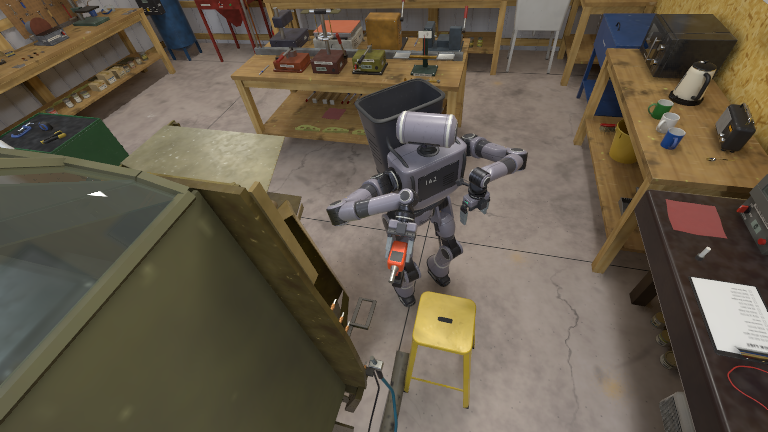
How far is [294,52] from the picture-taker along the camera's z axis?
2.994 meters

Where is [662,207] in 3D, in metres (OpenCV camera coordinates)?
(1.316, -0.040, 1.628)

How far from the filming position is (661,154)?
6.238 feet

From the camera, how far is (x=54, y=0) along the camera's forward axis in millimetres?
4379

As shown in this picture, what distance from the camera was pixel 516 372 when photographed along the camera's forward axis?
6.734 ft

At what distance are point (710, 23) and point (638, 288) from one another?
1.864 metres

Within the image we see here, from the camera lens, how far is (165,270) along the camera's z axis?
60.9cm

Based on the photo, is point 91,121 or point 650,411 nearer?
point 650,411

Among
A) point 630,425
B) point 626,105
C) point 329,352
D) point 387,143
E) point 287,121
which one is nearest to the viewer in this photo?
point 329,352

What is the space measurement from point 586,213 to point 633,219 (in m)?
0.817

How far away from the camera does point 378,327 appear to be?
2.314 meters

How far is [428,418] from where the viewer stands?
6.335 ft

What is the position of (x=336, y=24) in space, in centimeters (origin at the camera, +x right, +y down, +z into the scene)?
(-44.2, -178.1, 320.3)

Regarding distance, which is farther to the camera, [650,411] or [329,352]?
[650,411]

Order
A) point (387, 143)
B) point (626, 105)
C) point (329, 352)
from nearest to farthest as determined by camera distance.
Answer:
point (329, 352) → point (387, 143) → point (626, 105)

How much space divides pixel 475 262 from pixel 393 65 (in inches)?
69.46

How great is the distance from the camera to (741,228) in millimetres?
1512

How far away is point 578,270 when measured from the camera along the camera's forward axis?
2473mm

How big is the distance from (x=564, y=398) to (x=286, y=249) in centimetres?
194.4

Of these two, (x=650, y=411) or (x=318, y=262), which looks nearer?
(x=318, y=262)

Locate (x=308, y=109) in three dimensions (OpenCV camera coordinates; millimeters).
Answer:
(-815, -1150, 3720)

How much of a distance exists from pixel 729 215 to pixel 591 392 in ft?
3.748

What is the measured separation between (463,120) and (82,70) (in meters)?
5.316
